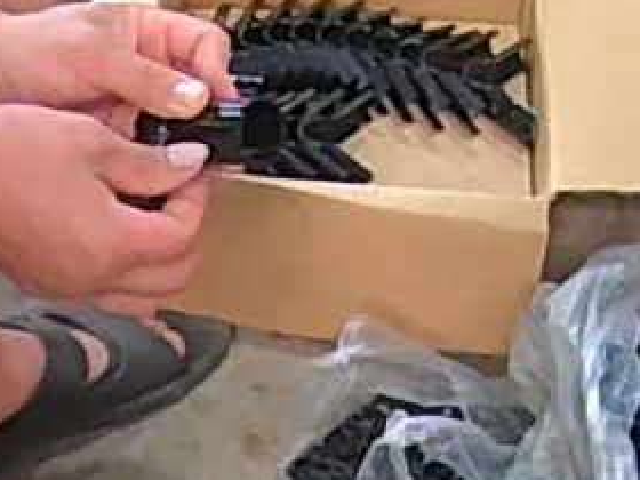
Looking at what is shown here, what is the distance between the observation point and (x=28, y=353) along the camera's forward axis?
90.2 centimetres

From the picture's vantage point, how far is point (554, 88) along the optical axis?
1008mm

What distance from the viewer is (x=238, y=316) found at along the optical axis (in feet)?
3.299

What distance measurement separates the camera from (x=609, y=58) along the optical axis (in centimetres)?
101.4

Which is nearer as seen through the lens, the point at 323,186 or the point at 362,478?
the point at 362,478

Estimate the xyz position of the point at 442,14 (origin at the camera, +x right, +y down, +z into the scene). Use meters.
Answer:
(0.104, -0.191, 1.112)

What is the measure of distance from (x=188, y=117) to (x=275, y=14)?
0.477m

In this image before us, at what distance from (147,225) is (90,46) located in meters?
0.110

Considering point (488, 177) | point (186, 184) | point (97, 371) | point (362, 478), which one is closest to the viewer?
point (186, 184)

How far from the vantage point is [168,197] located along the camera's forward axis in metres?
0.646

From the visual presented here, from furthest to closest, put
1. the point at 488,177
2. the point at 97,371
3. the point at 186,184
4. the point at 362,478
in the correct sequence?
1. the point at 488,177
2. the point at 97,371
3. the point at 362,478
4. the point at 186,184

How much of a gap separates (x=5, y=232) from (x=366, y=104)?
1.697 ft

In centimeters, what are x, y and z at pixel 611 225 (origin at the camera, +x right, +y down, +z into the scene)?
(24.4, -1.3, 110.2)

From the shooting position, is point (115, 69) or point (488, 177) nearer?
point (115, 69)

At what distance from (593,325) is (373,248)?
174 mm

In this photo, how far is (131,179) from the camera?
0.626 m

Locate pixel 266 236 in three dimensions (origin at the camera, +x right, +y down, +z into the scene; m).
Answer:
(-0.040, -0.003, 0.973)

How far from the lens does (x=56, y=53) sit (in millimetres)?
659

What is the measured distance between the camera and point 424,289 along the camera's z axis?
0.967 metres

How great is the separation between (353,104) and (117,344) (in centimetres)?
27.5

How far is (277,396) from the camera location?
988 mm

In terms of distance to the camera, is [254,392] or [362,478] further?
[254,392]

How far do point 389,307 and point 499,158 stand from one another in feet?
0.530
